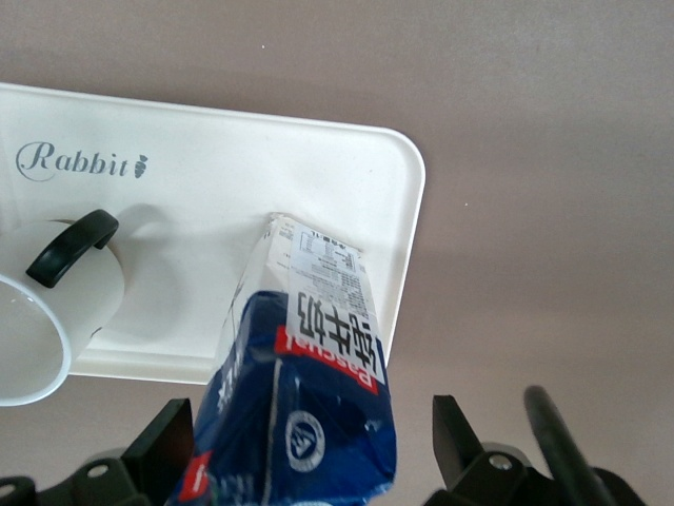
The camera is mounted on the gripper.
Operator: Could you figure out which of the point at (321, 135) and the point at (518, 406) is farther away?
Robot: the point at (518, 406)
Operator: please estimate depth for the point at (63, 166)
In centimetres, please.
Robot: approx. 27.3 centimetres
Operator: Give me the depth of the point at (105, 230). In centimetres, please.
Robot: approx. 25.0 centimetres
